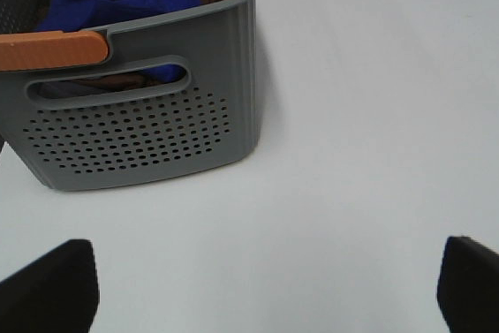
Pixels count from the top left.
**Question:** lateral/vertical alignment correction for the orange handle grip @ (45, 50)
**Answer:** left 14.5 centimeters, up 3.3 centimeters

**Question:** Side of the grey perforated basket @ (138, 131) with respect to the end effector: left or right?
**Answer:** left

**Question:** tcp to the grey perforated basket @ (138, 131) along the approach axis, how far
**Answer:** 26.2 centimeters

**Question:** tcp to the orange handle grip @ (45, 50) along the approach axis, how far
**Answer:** 19.8 centimeters

